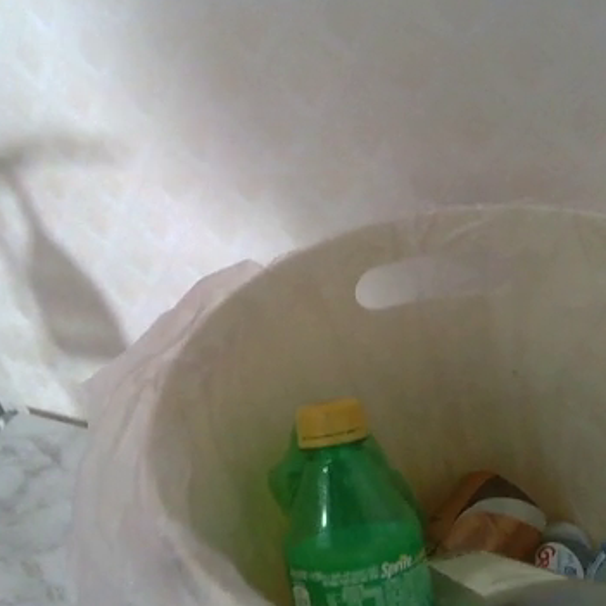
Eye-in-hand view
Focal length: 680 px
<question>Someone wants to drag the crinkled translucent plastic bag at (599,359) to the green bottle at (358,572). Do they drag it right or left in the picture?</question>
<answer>left</answer>
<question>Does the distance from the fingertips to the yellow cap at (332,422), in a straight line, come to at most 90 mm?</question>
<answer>no</answer>
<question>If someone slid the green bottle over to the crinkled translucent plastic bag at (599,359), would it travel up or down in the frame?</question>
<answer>up</answer>
